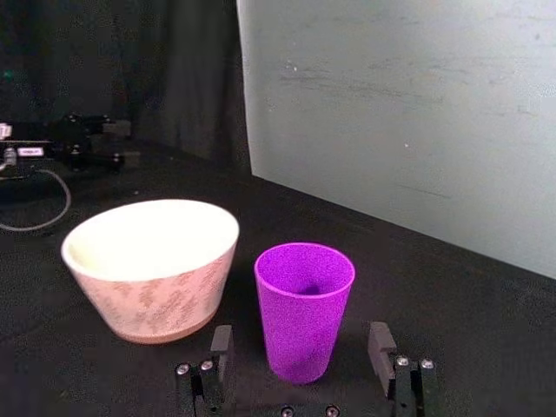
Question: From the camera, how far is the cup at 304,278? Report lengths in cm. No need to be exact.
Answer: Roughly 26 cm.

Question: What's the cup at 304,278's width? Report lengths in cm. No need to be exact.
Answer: Roughly 6 cm.

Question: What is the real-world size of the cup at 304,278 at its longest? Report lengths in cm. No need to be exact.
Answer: Roughly 10 cm.

